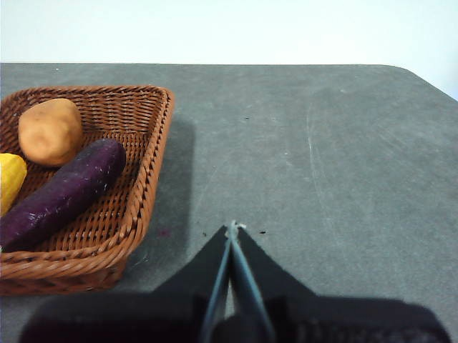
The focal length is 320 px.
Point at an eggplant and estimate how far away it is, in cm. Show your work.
Position in the image: (76, 185)
Opposite edges: (48, 181), (76, 215)
Apparent size = √((76 - 48)² + (215 - 181)²) = 44 px
Real size ≈ 3.6 cm
Depth = focal length × real size / apparent size = 320 × 3.6 / 44 = 26.2 cm
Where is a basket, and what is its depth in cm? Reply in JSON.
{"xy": [84, 256], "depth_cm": 18.7}
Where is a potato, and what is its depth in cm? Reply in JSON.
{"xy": [50, 128], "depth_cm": 31.5}
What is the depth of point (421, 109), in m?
0.528
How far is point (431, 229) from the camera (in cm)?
30.3
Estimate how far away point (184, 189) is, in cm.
34.5
